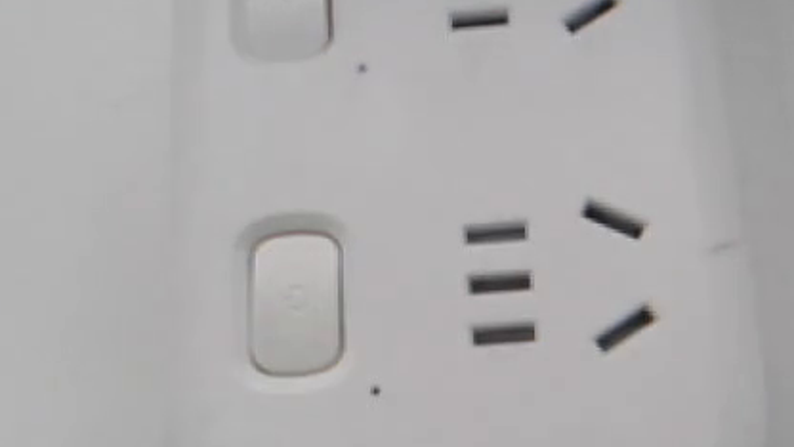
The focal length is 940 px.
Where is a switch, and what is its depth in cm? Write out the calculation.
Position in the image: (294, 266)
Endpoints: (295, 234), (295, 375)
Apparent span = 375 - 234 = 141 px
True span ~ 1.6 cm
Distance = focal length * true span / apparent span = 940 * 1.6 / 141 = 10.7 cm
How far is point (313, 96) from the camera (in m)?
0.110
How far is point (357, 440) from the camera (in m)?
0.099
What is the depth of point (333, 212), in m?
0.105
